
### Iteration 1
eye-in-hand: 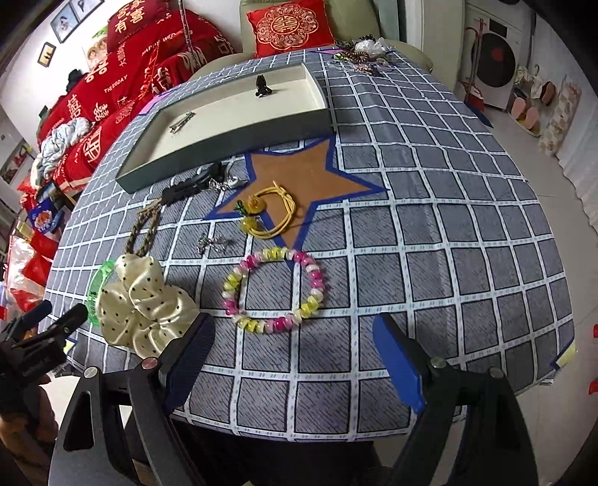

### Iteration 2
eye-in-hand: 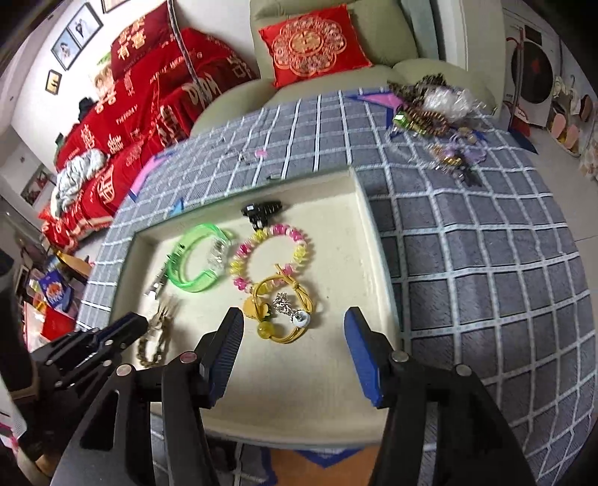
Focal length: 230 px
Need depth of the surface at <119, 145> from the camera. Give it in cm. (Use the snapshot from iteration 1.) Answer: 38.7 cm
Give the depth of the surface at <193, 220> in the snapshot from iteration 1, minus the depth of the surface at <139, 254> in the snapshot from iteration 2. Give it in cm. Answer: -5.7 cm
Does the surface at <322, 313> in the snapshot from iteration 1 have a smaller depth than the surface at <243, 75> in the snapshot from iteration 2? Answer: yes
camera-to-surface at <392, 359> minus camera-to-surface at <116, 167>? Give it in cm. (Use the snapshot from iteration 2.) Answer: -94.2 cm
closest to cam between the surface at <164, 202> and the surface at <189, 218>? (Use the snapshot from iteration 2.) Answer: the surface at <189, 218>
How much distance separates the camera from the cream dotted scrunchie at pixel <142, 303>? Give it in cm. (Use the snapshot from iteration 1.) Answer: 13.3 cm
